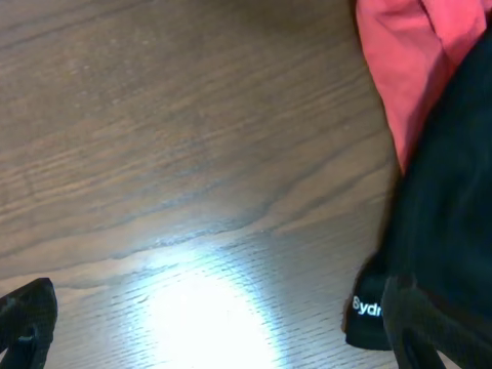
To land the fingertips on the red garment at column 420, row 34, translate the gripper 5 inches right, 3 inches up and 7 inches forward.
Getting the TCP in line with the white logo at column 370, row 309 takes 5 inches right and 5 inches down.
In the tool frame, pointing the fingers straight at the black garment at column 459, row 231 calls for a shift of 7 inches right and 2 inches down.
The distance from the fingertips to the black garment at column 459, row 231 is 9 inches.
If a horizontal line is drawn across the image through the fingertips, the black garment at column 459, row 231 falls above it.
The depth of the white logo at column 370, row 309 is 10 inches.
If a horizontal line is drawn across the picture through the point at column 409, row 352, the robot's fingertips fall above it.
